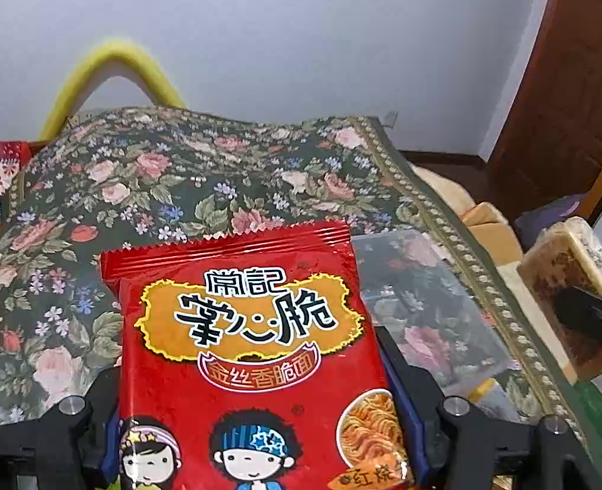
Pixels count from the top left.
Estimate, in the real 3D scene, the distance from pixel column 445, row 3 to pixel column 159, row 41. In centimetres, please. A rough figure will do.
127 centimeters
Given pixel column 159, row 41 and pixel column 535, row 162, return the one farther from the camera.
pixel column 535, row 162
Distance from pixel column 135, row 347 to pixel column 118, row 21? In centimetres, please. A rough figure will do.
130 centimeters
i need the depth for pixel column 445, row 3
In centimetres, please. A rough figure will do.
133 centimeters
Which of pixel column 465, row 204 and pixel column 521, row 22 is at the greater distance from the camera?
pixel column 521, row 22
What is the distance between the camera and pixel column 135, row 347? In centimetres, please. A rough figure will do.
8 centimeters
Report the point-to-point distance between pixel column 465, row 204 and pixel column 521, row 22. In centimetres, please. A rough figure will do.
187 centimeters
